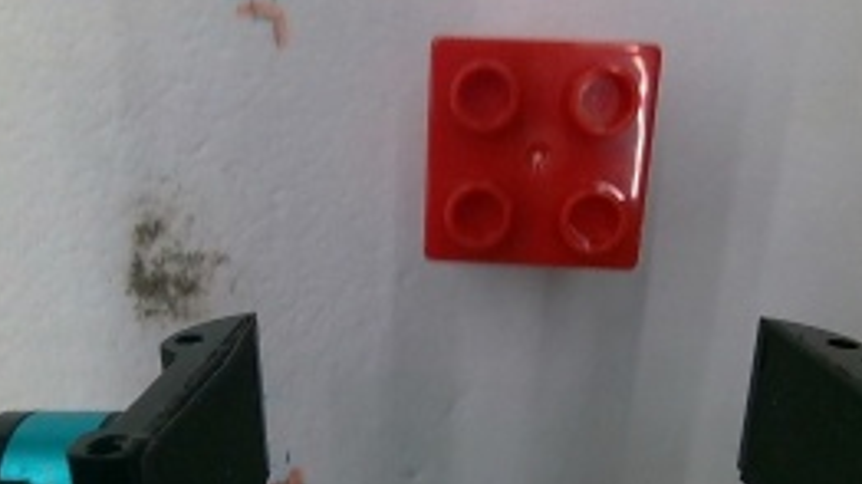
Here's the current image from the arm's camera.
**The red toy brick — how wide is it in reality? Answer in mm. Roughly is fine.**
31 mm

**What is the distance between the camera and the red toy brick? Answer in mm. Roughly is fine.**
99 mm

